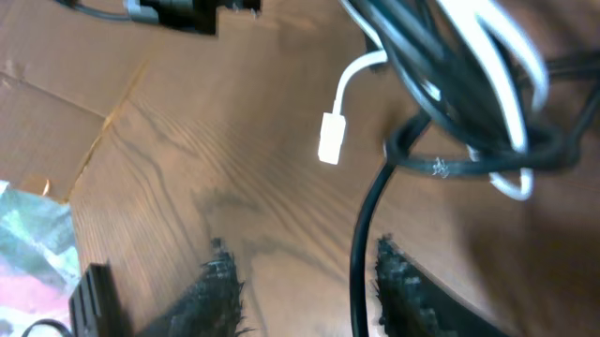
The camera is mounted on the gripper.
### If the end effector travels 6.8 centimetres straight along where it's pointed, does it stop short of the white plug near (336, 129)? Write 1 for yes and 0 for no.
1

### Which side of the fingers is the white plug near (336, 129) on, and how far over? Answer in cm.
right 3.0 centimetres

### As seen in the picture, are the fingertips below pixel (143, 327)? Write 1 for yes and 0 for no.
0

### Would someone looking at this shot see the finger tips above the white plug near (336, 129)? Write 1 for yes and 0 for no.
0

